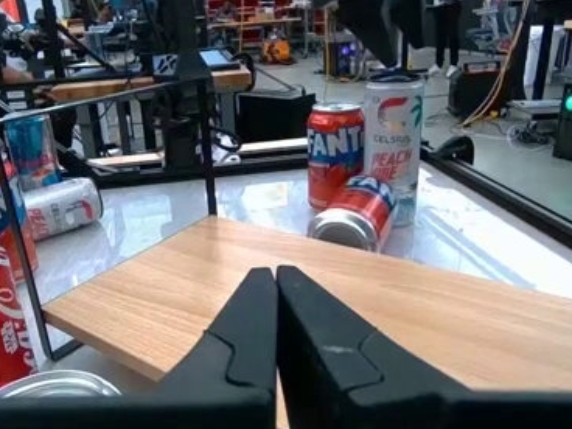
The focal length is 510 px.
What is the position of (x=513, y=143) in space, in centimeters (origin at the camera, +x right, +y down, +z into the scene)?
(155.1, -48.9, 366.1)

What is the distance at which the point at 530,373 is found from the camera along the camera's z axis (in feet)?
0.917

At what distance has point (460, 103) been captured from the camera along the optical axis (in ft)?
13.124

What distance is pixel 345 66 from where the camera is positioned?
398.1 centimetres

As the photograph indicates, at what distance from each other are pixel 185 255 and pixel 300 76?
3593 millimetres

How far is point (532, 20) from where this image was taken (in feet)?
10.985

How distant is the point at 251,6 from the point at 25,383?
405.4 cm

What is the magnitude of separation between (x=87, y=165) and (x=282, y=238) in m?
0.434

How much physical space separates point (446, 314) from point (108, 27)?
2.068 meters

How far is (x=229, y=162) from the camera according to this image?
2.630 feet

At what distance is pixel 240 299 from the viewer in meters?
0.087

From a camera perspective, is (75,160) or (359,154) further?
(75,160)

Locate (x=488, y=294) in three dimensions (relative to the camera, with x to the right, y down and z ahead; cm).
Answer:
(13.2, 5.3, 34.9)

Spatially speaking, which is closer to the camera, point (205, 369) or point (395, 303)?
point (205, 369)

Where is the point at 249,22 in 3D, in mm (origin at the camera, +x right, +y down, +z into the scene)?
(-293, -1497, 3906)

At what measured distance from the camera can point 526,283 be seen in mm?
459

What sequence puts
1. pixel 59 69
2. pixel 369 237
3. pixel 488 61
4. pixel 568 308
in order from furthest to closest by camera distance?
pixel 488 61
pixel 59 69
pixel 369 237
pixel 568 308

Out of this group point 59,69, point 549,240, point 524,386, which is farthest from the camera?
point 59,69

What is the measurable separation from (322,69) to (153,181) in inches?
135.35

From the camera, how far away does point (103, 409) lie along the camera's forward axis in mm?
34

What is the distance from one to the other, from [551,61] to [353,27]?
396.1cm

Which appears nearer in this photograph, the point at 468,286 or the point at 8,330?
the point at 8,330

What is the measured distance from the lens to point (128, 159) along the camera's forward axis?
2.741 feet
